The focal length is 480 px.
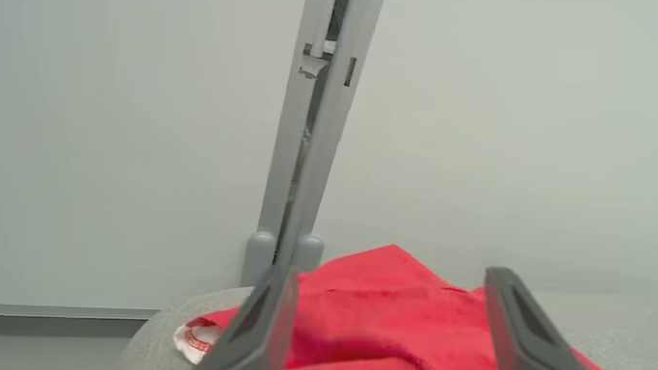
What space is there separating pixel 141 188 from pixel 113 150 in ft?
0.186

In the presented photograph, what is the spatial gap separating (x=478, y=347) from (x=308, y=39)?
1.538 ft

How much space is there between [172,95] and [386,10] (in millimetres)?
266

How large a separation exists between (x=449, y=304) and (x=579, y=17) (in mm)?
550

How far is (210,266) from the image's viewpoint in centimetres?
69.5

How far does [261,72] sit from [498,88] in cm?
31.1

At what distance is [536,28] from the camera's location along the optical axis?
602mm

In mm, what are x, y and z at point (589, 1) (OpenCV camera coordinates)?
(328, -232, 592)

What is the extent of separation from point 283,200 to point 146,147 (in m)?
0.183

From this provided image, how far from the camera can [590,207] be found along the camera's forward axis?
775 millimetres

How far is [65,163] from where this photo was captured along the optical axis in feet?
1.921

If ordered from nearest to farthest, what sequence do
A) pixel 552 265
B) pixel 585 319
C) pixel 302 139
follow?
pixel 585 319 → pixel 302 139 → pixel 552 265

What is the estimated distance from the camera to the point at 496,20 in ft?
1.936

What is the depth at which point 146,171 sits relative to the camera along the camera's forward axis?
1.997ft

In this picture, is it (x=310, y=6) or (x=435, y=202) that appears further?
(x=435, y=202)

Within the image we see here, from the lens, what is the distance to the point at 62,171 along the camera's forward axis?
1.933ft

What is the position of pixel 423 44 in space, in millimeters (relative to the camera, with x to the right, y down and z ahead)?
(117, -170, 593)

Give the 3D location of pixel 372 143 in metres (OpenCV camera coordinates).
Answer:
(0.060, -0.055, 0.646)

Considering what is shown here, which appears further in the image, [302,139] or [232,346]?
[302,139]

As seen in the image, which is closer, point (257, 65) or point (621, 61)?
point (257, 65)

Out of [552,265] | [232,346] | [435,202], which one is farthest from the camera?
[552,265]

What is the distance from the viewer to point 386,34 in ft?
1.911

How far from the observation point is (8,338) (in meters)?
0.687
